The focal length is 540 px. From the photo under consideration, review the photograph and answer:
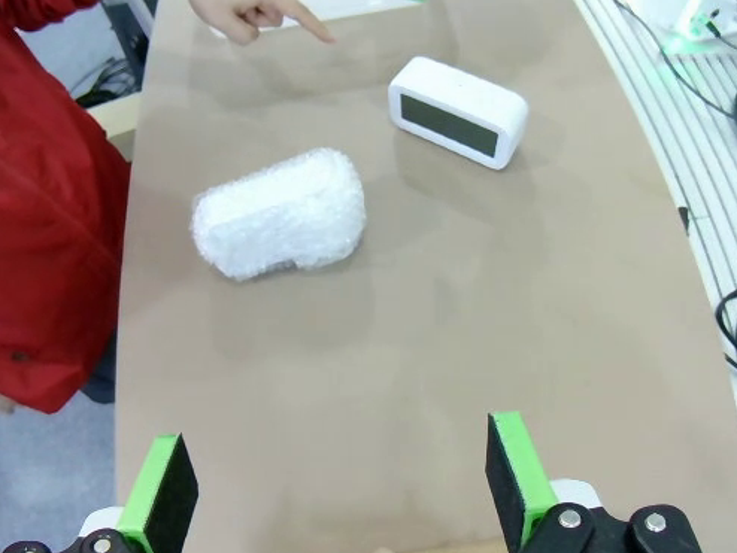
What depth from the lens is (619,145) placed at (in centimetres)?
54.7

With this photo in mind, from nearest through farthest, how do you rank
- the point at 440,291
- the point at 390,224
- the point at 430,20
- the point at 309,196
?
the point at 309,196, the point at 440,291, the point at 390,224, the point at 430,20

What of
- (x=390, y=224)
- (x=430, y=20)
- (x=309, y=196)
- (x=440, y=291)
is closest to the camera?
(x=309, y=196)

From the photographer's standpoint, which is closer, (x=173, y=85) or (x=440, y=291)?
(x=440, y=291)

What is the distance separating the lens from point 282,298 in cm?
51.4

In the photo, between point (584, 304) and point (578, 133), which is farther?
point (578, 133)

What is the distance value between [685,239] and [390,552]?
41.6 centimetres

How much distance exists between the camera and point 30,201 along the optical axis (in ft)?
1.547

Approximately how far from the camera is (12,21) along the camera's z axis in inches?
19.28

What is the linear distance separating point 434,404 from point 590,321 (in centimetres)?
16.4

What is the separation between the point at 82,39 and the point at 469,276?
245.1 cm

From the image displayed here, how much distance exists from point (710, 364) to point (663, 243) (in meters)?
0.131

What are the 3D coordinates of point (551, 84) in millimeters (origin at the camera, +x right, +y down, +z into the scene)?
(217, -226, 587)

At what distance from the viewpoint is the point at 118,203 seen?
2.093 ft

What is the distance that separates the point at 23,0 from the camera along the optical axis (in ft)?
1.518

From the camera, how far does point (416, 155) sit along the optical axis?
1.851 feet

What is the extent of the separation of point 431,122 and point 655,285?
0.910 feet

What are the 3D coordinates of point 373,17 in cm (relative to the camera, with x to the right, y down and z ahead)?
(1.1, -34.0, 65.6)

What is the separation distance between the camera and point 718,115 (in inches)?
28.15

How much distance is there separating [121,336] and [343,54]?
1.387 ft

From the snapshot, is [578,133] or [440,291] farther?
[578,133]

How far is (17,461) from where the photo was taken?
55.28 inches

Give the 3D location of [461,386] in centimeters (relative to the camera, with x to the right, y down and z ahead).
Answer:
(8.2, 9.6, 46.4)
